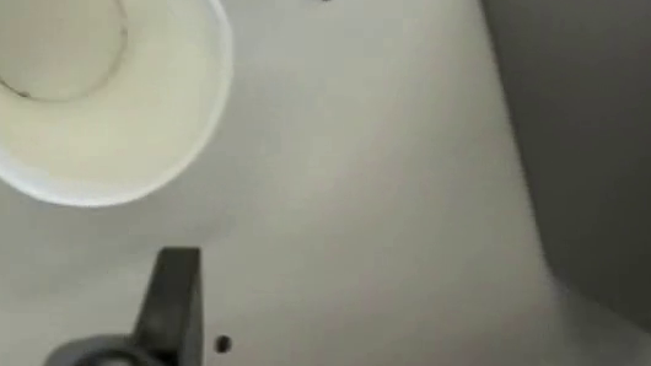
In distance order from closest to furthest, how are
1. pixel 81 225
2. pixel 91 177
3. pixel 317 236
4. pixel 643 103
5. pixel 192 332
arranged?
1. pixel 192 332
2. pixel 91 177
3. pixel 643 103
4. pixel 81 225
5. pixel 317 236

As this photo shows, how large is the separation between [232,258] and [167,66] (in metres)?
0.13

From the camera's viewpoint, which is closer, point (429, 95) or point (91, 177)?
point (91, 177)

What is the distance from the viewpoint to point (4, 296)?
1.316 feet

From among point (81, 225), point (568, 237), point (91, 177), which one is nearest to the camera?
point (91, 177)

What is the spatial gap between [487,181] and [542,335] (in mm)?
110

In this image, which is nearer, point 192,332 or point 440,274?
point 192,332

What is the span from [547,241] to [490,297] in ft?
0.14

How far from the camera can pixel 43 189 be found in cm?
27.5

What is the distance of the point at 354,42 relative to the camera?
434mm

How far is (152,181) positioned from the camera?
290mm

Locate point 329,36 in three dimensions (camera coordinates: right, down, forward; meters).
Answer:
(0.002, -0.069, 0.428)

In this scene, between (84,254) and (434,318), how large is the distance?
0.20 m

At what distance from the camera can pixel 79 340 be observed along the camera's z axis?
1.355ft

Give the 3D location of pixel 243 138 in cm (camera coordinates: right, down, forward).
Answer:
(-3.9, -2.1, 42.5)

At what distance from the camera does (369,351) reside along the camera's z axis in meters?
0.49

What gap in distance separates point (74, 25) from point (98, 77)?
0.02m

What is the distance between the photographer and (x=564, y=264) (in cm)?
50.2

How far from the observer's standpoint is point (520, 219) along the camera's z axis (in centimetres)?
50.4

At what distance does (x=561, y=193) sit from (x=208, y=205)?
0.18m

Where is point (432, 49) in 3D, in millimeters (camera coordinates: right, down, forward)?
(53, -66, 451)

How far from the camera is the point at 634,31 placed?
0.36 m
